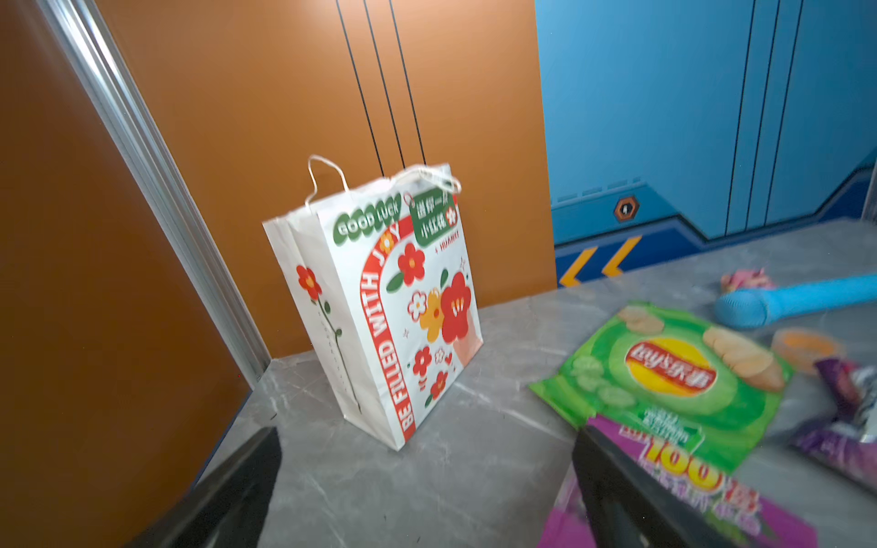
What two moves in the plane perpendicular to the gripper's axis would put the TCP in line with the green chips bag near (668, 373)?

right by 28.3 cm, down by 17.4 cm

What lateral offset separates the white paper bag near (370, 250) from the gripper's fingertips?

left by 5.3 cm

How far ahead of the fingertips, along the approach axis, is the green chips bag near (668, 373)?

20.3 cm

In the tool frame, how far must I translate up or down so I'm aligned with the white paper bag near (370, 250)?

down by 3.1 cm

